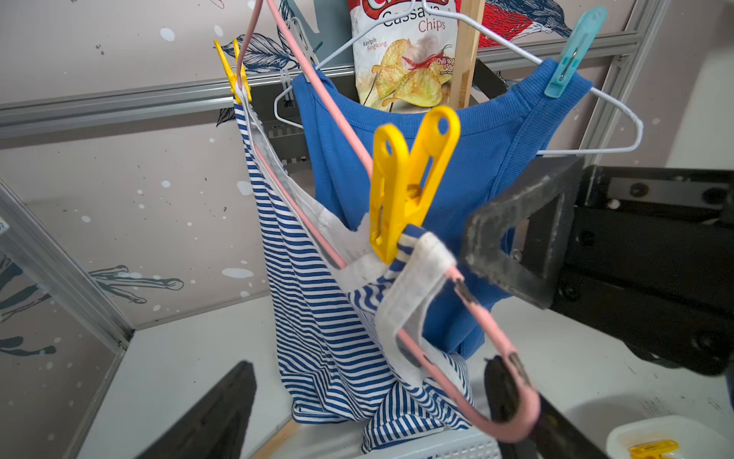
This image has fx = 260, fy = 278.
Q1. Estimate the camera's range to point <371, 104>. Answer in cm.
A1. 39.7 cm

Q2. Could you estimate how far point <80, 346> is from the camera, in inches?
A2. 19.7 in

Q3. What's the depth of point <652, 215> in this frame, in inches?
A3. 4.2 in

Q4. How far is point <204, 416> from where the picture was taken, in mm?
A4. 68 mm

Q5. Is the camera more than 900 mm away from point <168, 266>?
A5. no

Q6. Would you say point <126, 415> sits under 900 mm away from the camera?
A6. yes

